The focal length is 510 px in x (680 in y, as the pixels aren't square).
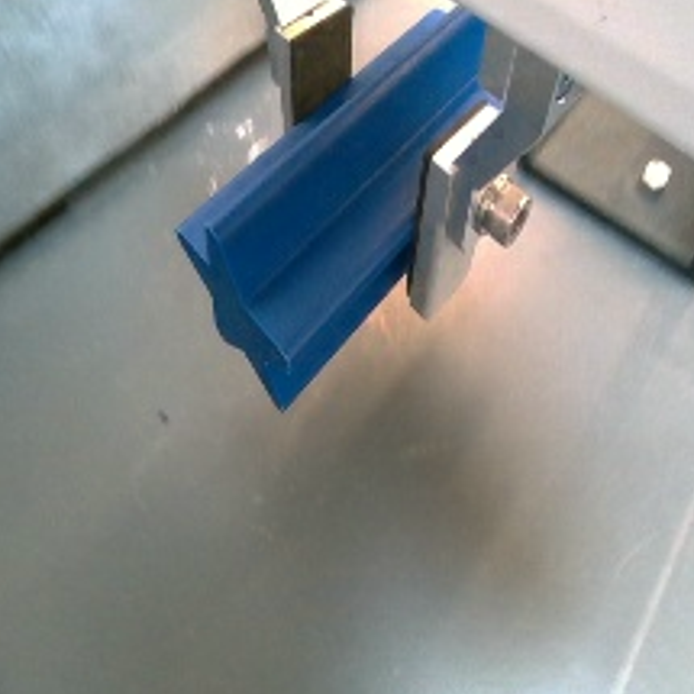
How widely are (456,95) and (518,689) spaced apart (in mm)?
132

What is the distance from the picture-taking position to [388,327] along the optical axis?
0.196 m

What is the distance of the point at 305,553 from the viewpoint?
0.520ft

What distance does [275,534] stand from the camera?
0.162 meters

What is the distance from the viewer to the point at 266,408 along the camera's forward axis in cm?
18.1

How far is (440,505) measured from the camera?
16.5 centimetres

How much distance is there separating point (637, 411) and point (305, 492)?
117mm

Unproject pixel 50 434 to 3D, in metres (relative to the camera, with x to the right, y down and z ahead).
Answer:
(-0.106, 0.023, 0.178)

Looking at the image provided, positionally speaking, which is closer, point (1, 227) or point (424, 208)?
point (424, 208)

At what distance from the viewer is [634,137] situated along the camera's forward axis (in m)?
0.232

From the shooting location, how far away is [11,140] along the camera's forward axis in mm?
212

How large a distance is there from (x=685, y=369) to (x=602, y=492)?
0.177 ft

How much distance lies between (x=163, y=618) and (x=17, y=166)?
0.529 ft

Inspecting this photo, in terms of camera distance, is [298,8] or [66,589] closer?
[298,8]

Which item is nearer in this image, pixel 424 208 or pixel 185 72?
pixel 424 208

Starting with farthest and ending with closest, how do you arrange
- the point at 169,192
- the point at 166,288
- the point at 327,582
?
the point at 169,192
the point at 166,288
the point at 327,582

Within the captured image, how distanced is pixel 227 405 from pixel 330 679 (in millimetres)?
77

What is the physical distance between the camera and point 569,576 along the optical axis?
0.154 m

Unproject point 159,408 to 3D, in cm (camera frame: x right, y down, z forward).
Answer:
(-6.8, 1.7, 18.2)

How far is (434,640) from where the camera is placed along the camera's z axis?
14.7cm

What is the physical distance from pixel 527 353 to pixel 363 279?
0.094 m

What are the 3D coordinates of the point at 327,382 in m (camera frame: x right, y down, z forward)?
(-0.007, 0.010, 0.186)

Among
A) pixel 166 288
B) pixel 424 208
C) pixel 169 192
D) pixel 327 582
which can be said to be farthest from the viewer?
pixel 169 192
